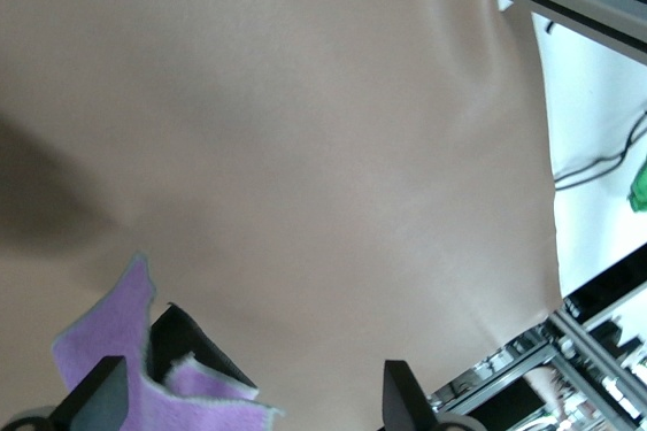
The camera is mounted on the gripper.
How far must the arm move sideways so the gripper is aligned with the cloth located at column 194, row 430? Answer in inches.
left: 1.4 inches

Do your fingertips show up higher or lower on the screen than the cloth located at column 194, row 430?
higher

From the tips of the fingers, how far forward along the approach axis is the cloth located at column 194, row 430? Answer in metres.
~0.056 metres

